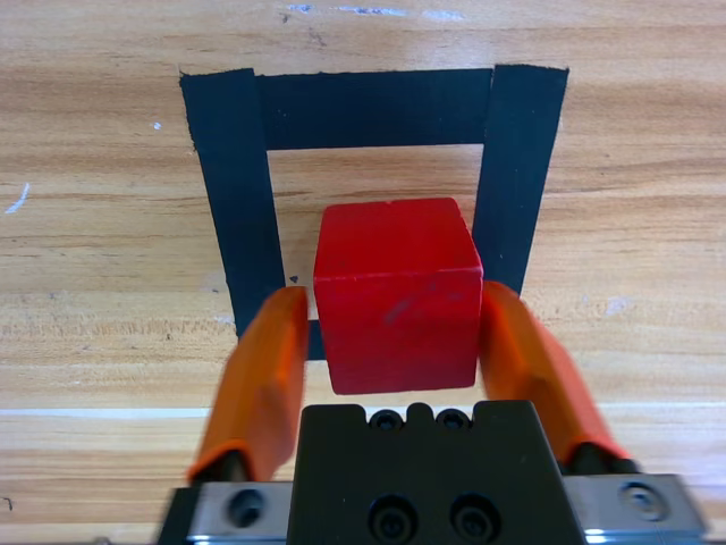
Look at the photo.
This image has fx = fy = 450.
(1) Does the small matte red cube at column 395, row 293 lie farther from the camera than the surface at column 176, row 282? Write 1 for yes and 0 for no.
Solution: 0
